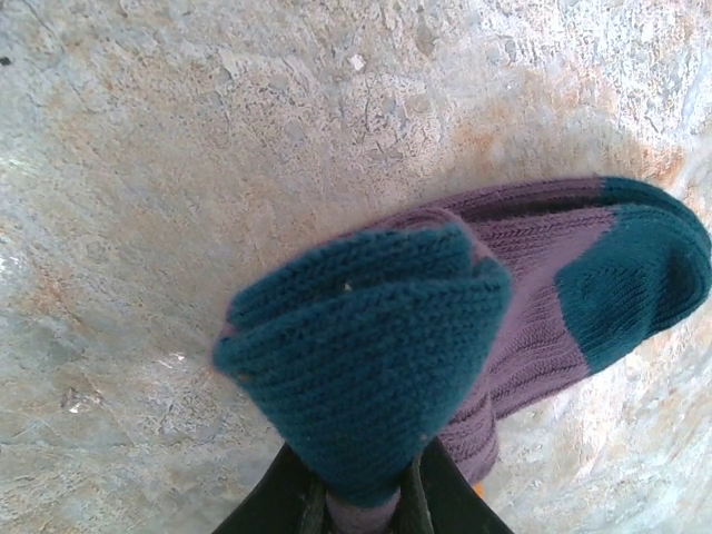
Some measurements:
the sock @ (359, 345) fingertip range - 4.4 cm.
